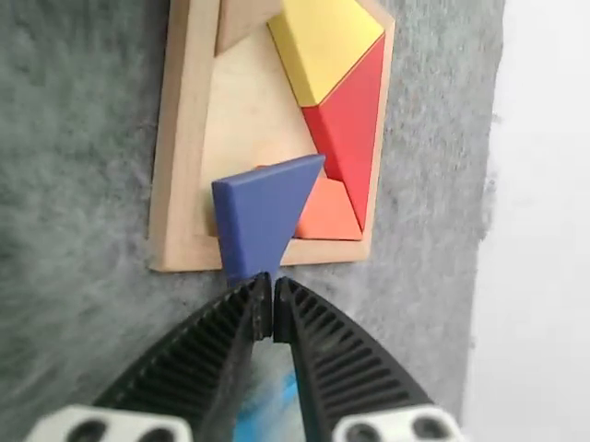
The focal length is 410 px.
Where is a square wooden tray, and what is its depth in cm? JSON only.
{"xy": [174, 166], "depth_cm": 11.2}
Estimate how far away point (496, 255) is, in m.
0.416
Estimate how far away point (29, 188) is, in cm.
9.2
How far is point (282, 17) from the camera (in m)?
0.140
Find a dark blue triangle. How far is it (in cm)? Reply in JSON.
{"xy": [263, 214], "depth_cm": 13.2}
